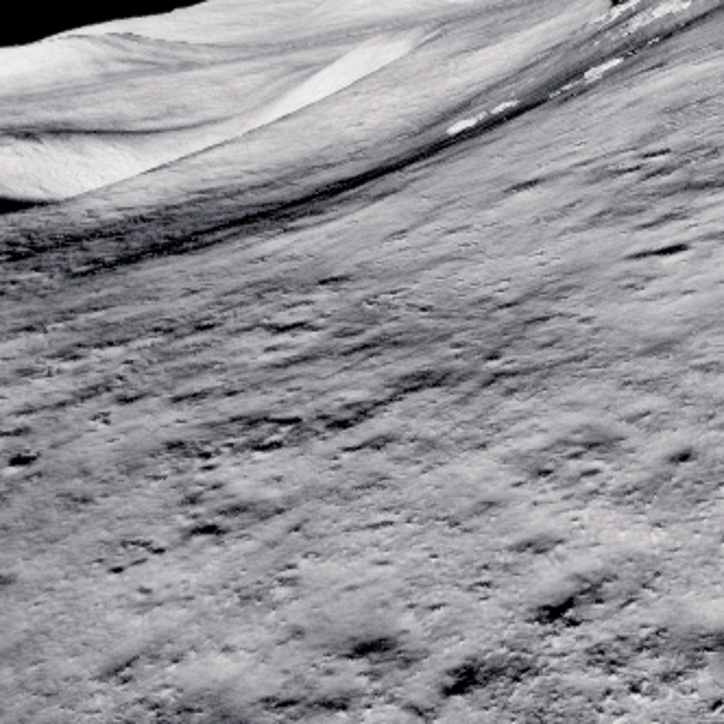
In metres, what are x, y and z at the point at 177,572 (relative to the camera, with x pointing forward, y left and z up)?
(11.54, 2.65, -3.09)

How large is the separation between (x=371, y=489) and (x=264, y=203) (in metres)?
33.8

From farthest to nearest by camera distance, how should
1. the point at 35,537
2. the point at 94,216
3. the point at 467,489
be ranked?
the point at 94,216, the point at 35,537, the point at 467,489

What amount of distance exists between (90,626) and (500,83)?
154ft

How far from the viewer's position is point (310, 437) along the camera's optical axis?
13.5 metres

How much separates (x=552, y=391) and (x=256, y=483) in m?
5.36

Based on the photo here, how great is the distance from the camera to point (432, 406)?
1272cm

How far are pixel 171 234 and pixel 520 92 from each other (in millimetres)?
22465

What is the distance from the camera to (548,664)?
759cm

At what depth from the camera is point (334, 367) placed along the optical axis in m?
15.6

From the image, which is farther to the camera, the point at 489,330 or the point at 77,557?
the point at 489,330

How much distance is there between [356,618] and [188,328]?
46.5 feet

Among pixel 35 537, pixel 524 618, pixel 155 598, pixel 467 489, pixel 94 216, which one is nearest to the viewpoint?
pixel 524 618

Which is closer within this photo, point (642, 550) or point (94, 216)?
point (642, 550)

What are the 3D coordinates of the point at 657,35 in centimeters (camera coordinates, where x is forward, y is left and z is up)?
(3400, -1586, 1760)

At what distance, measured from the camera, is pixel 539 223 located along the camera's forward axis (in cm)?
1781

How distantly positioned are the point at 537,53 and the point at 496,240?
135 feet

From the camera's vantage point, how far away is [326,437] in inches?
523

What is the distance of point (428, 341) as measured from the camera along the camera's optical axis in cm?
1490

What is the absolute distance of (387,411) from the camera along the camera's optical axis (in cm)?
1323

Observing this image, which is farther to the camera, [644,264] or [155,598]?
[644,264]

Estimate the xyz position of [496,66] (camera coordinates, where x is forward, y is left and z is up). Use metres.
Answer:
(55.47, -11.25, 24.93)

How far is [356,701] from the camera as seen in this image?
826cm
